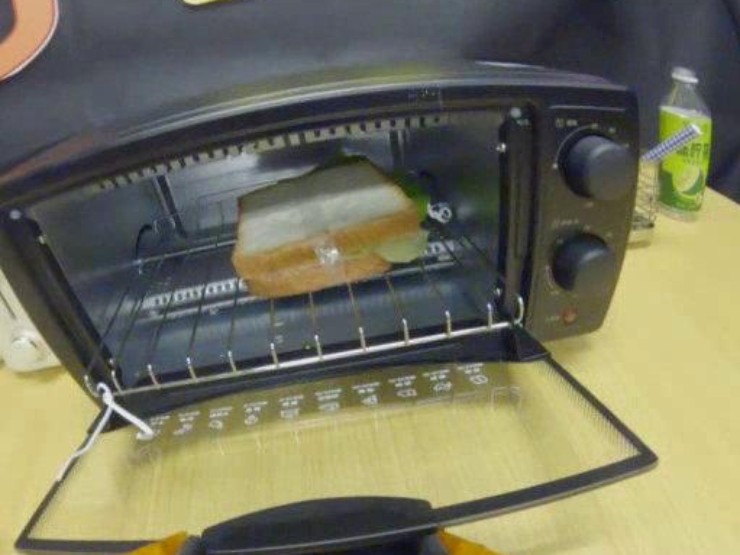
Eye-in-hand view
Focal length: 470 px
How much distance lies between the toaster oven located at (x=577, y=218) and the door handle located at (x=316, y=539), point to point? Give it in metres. Approximately 0.205 m.
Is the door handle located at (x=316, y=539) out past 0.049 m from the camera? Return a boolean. True
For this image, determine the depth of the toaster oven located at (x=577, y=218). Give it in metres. Approximately 0.227 m.
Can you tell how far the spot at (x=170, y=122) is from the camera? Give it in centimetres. Approximately 17.7 cm.
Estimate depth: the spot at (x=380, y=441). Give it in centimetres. Approximately 22.9 cm.
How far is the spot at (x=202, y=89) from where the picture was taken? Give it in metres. Approximately 0.586 m.
